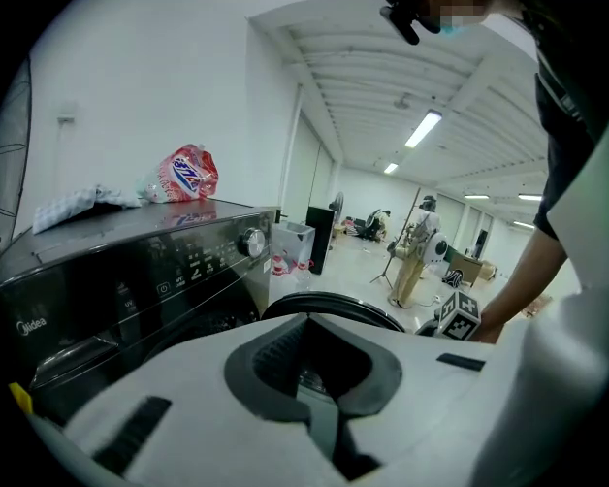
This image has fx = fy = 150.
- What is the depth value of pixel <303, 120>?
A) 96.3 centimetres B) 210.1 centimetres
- B) 210.1 centimetres
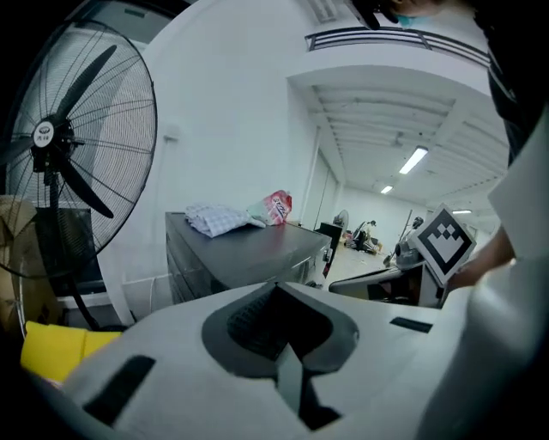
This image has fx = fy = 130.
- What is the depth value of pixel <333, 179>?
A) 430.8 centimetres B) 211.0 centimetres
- A) 430.8 centimetres
